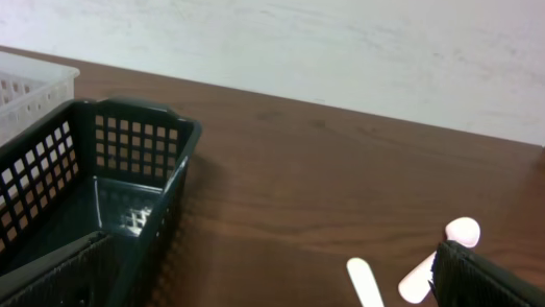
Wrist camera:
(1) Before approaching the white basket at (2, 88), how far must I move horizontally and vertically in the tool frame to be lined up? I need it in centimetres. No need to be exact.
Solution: 30 to the left, 3 down
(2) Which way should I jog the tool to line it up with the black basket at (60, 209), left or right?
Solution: left
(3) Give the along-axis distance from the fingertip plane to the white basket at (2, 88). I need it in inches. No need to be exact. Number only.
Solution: 11
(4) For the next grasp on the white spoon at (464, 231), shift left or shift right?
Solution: right
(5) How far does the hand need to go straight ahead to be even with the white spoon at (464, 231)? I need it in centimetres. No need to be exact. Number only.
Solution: 23
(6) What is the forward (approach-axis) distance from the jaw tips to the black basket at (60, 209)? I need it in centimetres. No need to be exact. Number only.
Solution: 18
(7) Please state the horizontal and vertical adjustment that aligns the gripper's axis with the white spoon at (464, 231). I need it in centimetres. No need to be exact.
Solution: 22 to the right, 18 down
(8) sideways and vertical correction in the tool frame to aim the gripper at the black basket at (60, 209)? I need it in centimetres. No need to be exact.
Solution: 19 to the left, 11 down
